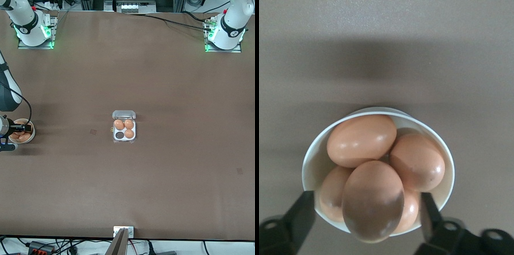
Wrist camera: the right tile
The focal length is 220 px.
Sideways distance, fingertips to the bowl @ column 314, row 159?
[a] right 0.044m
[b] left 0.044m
b
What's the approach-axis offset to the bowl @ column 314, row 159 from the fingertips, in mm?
15mm
